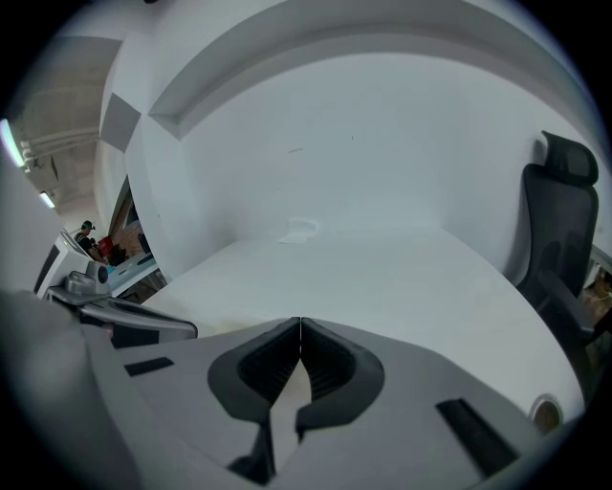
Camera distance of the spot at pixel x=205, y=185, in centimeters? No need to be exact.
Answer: 55
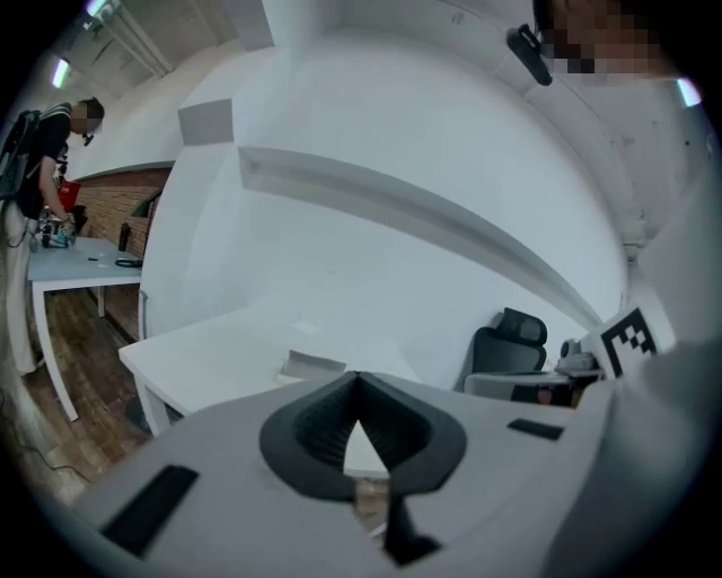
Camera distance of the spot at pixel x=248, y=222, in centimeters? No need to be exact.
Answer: 72
